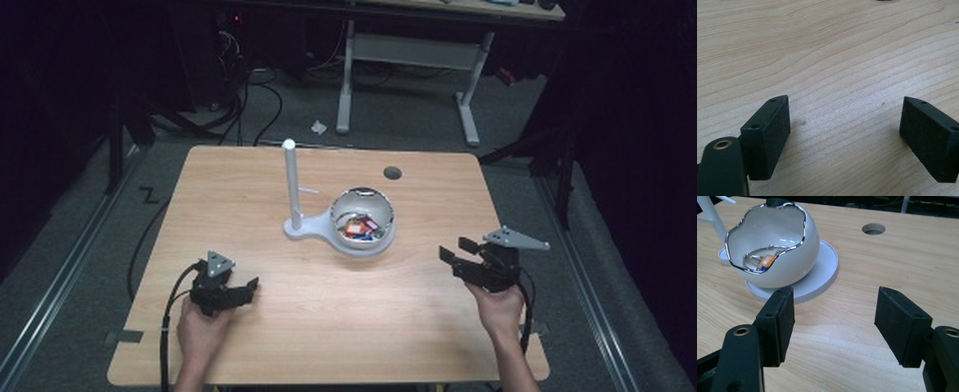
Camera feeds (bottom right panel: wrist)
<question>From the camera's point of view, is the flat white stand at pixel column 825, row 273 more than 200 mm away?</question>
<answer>Yes</answer>
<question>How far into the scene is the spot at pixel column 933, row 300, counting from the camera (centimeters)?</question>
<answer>~25.5 cm</answer>
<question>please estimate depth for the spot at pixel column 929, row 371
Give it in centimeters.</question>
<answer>~6.9 cm</answer>
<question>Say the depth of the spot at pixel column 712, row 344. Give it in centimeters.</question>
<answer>~24.0 cm</answer>
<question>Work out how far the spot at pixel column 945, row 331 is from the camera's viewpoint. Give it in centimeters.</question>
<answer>~7.0 cm</answer>
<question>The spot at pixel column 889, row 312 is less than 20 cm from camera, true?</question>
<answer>Yes</answer>
